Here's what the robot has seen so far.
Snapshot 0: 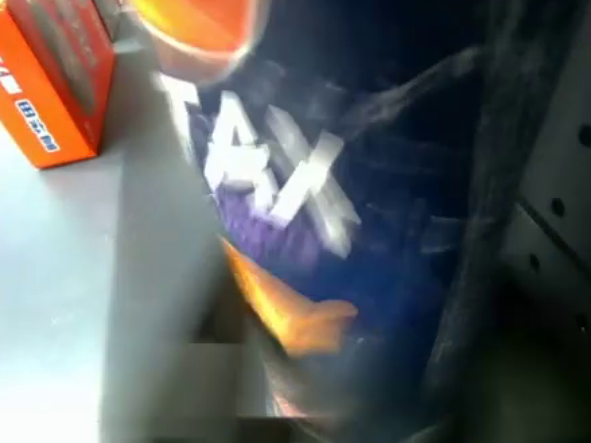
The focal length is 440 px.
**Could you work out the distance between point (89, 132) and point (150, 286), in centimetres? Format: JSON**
{"value_cm": 14.4}

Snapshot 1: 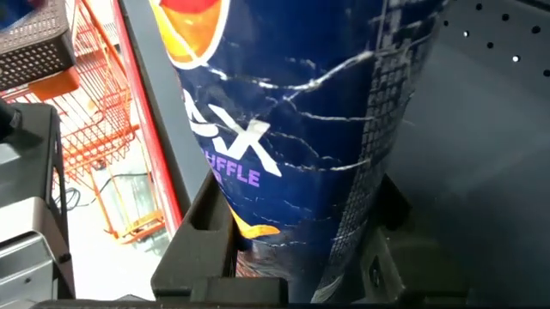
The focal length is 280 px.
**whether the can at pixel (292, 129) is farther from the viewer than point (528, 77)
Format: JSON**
{"value": false}

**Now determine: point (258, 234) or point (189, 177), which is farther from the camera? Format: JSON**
{"value": "point (189, 177)"}

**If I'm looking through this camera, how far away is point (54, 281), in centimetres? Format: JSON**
{"value_cm": 30.5}

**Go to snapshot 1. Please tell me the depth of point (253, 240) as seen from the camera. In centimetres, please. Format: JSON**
{"value_cm": 8.7}

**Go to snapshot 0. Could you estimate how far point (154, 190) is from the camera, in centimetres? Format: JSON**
{"value_cm": 30.2}

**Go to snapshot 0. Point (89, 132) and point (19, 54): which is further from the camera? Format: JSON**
{"value": "point (89, 132)"}

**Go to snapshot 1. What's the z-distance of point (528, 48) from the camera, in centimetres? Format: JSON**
{"value_cm": 22.2}

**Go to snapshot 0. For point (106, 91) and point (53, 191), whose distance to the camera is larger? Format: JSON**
{"value": "point (106, 91)"}

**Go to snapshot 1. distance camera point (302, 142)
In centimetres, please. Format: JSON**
{"value_cm": 5.8}

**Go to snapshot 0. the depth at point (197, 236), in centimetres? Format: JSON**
{"value_cm": 26.3}

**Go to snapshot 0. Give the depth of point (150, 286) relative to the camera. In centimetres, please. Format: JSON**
{"value_cm": 24.2}

